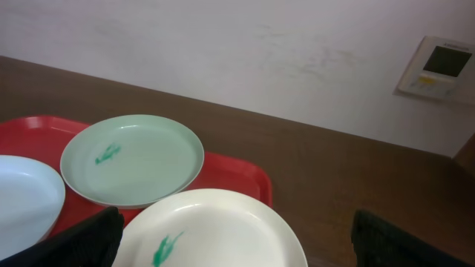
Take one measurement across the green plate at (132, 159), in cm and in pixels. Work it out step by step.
Actual size ≈ 18.5 cm
Opposite edges: (61, 161), (202, 161)
Apparent size = 202 − 61 = 141 px
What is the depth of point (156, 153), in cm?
38.2
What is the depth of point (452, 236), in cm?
37.0
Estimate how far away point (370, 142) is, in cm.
62.4
